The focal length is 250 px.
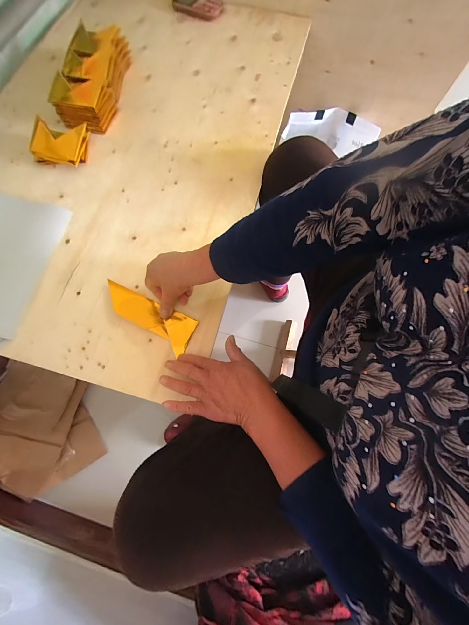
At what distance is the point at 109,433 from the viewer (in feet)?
2.467

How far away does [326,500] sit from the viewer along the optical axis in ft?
0.967

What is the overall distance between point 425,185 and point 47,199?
60.5 centimetres

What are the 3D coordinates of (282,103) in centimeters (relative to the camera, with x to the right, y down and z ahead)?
(11.0, -48.2, 58.1)

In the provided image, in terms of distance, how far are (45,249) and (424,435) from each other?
587 millimetres

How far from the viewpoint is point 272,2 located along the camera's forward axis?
2.223 feet

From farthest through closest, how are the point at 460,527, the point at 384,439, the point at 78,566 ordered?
the point at 78,566 > the point at 384,439 > the point at 460,527

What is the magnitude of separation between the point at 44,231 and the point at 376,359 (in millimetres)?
569

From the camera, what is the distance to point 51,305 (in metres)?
0.428

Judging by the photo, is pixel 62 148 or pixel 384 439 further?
pixel 62 148

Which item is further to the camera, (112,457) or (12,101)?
(112,457)

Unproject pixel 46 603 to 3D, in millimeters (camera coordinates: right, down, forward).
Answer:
(-340, 527, 457)

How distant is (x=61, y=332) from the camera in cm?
41.6

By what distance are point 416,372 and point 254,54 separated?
32.31 inches

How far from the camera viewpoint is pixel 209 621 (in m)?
0.413

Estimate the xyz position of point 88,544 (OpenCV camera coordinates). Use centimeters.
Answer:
(-35.0, 55.6, 60.4)

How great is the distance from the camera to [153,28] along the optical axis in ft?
2.100

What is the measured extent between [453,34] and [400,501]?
1.050 m

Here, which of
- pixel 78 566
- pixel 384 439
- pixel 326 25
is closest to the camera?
pixel 384 439

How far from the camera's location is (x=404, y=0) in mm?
615

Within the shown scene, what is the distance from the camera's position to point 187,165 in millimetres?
508

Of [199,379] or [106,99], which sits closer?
[199,379]

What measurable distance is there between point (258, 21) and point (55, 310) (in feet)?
2.911
